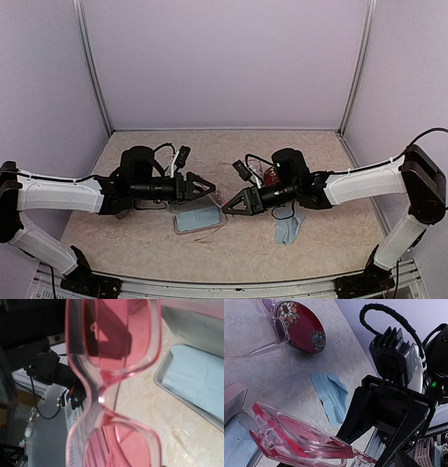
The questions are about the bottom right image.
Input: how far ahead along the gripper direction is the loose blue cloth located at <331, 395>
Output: 26.4 centimetres
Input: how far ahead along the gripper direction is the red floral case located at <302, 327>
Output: 34.5 centimetres
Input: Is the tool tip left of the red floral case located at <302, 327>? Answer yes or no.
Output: no
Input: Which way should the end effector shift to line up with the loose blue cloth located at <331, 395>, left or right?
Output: left
